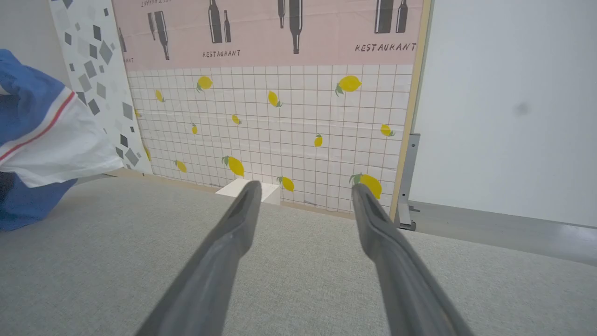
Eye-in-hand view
Question: Which object, point x=192, y=317 or point x=105, y=77, has more distance to the camera?
Answer: Point x=105, y=77

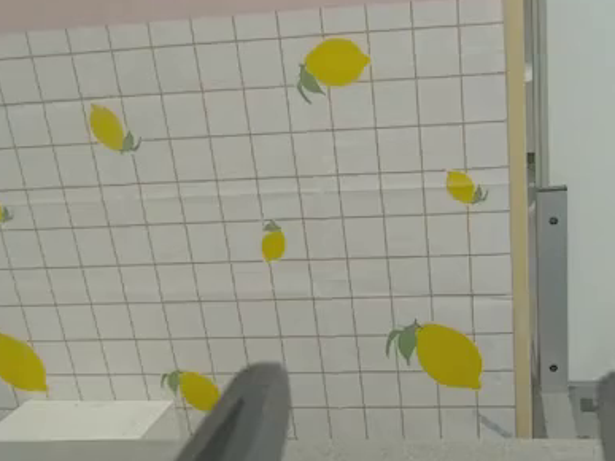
Question: Which object, point x=509, y=64 or point x=51, y=134, has more distance to the camera?
Answer: Point x=51, y=134

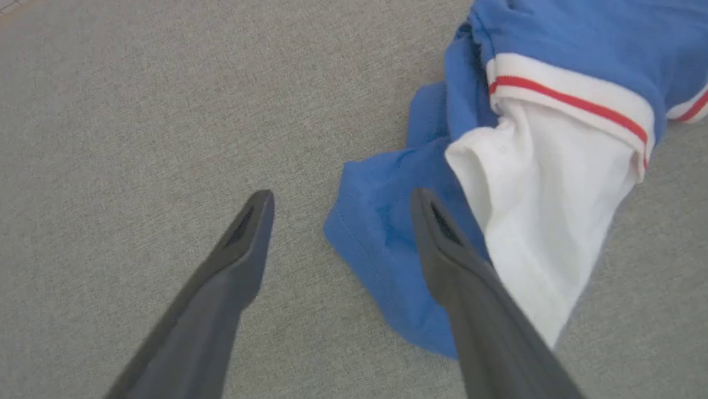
Question: Which object, point x=670, y=306 or point x=171, y=66, has more distance to the camera?
Answer: Point x=171, y=66

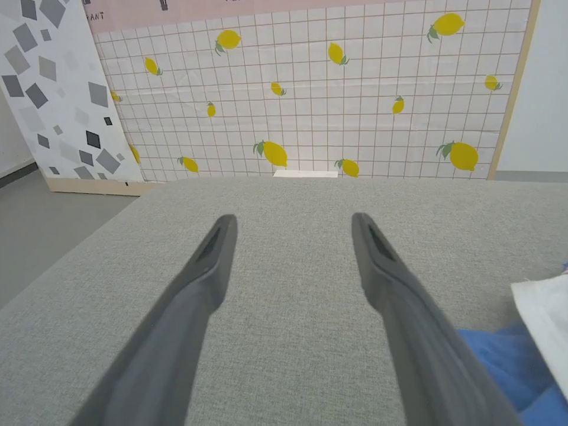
Question: Which object, point x=441, y=270 or point x=23, y=113, has more distance to the camera?
Answer: Point x=23, y=113

